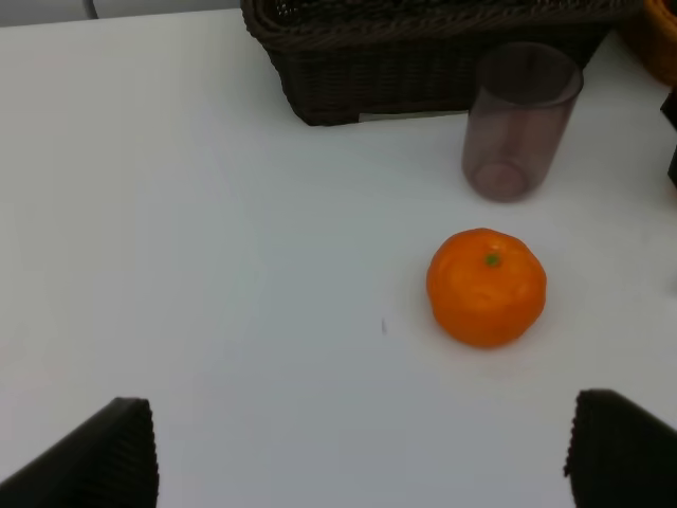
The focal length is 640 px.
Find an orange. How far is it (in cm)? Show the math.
Location: (487, 287)
Endpoints: (442, 245), (526, 329)
Span in the image = sqrt((526 - 442)^2 + (329 - 245)^2) = 119 px
True span ≈ 7.4 cm
Distance from the camera = focal length * true span / span in the image = 640 * 7.4 / 119 = 39.8 cm
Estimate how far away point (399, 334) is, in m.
0.43
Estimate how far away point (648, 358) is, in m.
0.42
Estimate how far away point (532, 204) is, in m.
0.50
